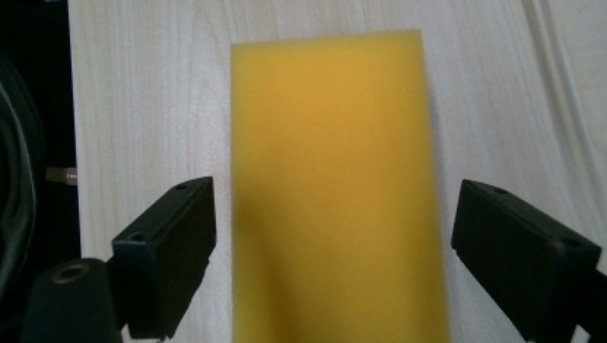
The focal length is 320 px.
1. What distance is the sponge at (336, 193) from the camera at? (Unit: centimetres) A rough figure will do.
11
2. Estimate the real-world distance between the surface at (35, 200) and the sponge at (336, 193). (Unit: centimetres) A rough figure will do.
25
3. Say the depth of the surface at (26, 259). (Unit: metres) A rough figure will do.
0.23
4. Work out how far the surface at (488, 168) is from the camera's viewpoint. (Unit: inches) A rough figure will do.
5
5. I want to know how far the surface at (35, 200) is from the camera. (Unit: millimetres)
235
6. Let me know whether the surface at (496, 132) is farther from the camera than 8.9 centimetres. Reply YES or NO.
YES.
